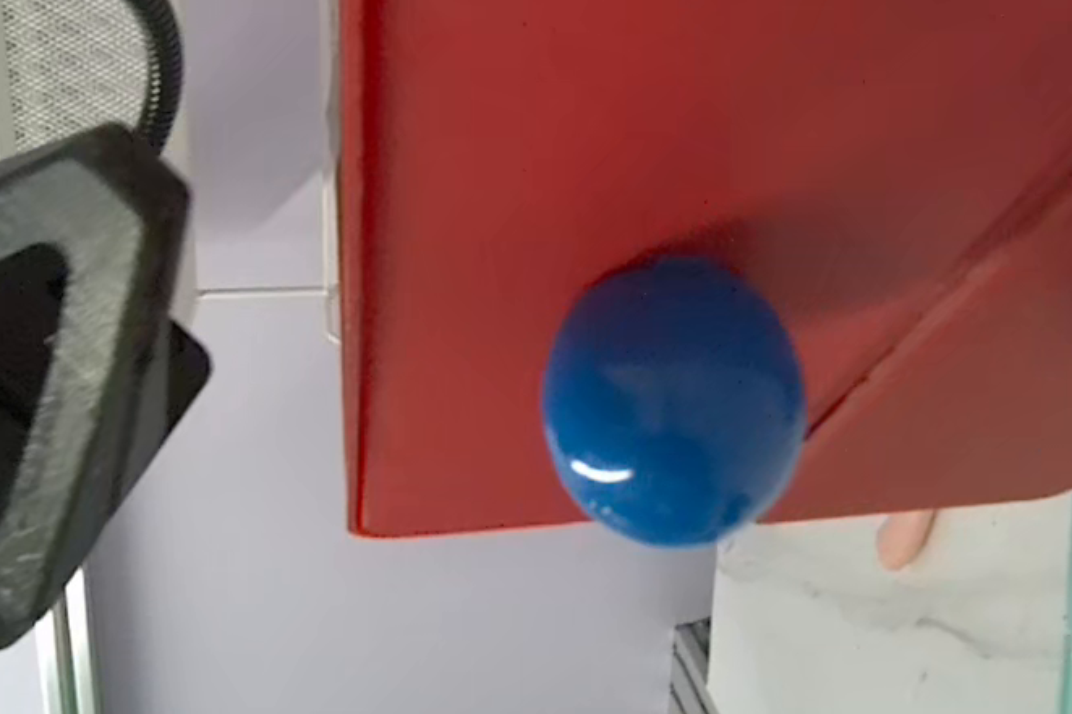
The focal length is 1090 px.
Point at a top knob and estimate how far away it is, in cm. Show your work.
Position in the image: (672, 397)
Opposite edges: (623, 273), (722, 538)
Span in the image = √((722 − 623)² + (538 − 273)²) = 283 px
Actual span ≈ 3.0 cm
Depth = focal length × actual span ÷ span in the image = 1090 × 3.0 ÷ 283 = 11.6 cm
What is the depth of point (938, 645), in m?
0.42
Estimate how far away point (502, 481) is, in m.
0.17
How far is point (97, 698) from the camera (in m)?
0.68
